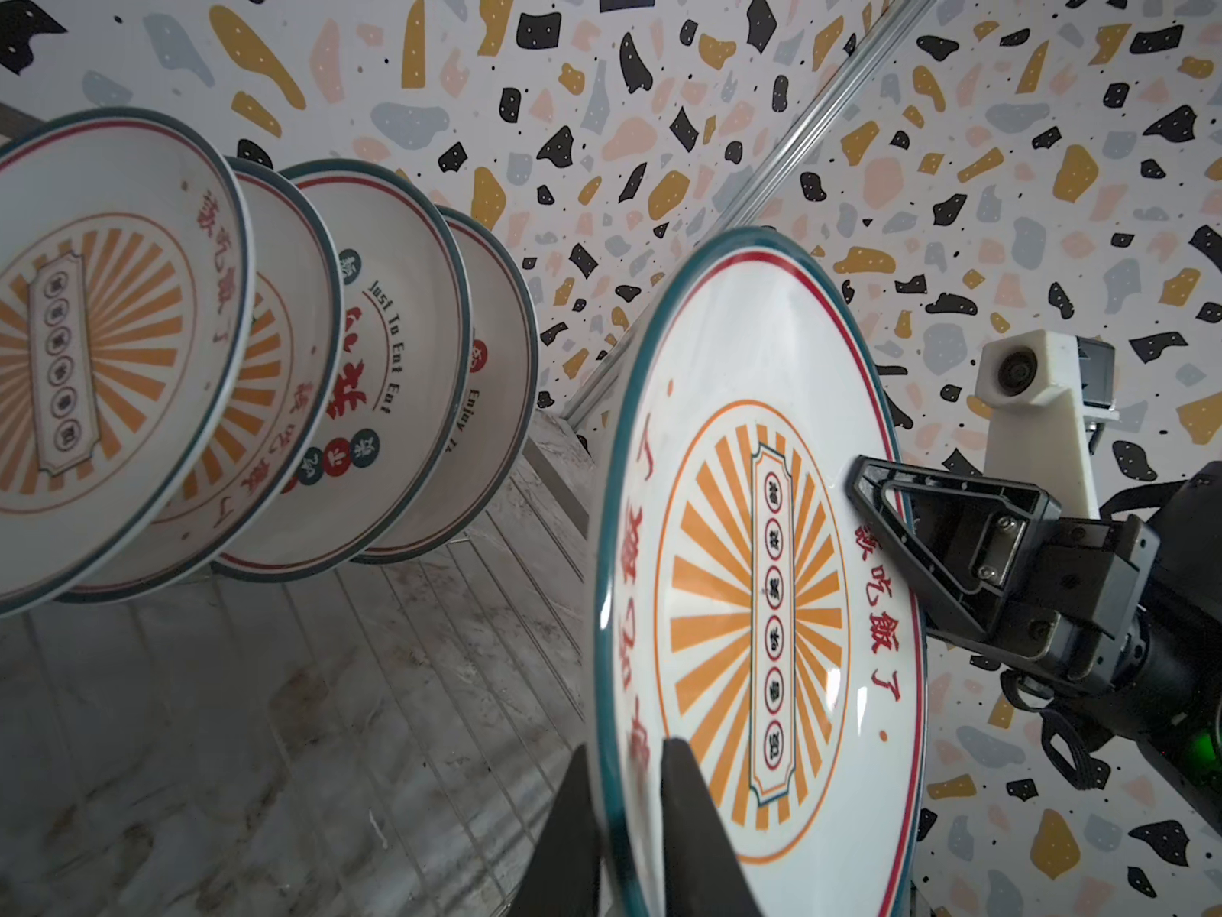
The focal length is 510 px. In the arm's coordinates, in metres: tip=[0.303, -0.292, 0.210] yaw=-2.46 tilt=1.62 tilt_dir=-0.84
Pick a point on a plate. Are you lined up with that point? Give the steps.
Plate: pixel (85, 243)
Spot straight below the gripper: (625, 780)
Offset right in the image ≈ -0.217 m
Offset up in the image ≈ 0.155 m
Image right, in the arm's axes = (cos(yaw), sin(yaw)) = (cos(-2.46), sin(-2.46)) = (-0.777, -0.630)
Image up, in the arm's axes = (-sin(yaw), cos(yaw)) = (0.630, -0.777)
Move = offset right × image right + offset up × image up = -0.217 × (-0.777, -0.630) + 0.155 × (0.630, -0.777) = (0.266, 0.016) m
Goal = tip + move = (0.303, -0.292) + (0.266, 0.016) = (0.569, -0.276) m
Length of the move = √(0.266² + 0.016²) = 0.266 m
Lined up (within 0.02 m)? 0.266 ≥ 0.02, so no
